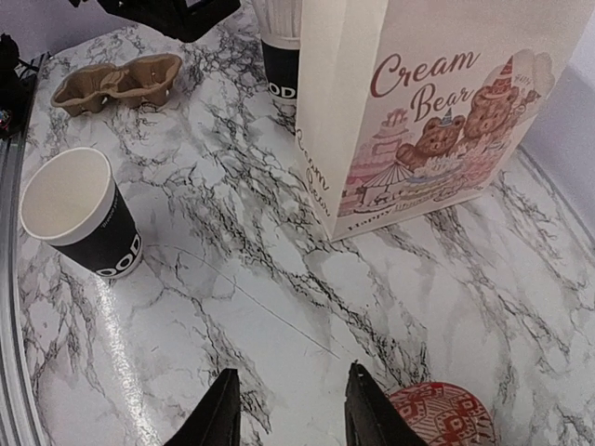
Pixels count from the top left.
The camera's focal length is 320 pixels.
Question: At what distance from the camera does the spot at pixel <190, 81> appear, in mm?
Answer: 448 mm

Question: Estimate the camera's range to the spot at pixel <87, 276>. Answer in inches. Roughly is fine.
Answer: 11 in

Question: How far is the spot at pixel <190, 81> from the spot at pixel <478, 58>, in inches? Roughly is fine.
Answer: 16 in

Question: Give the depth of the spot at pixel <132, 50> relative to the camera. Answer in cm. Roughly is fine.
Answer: 51 cm

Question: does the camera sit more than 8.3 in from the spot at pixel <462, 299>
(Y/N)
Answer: Y

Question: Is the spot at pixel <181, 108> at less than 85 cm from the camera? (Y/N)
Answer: Y

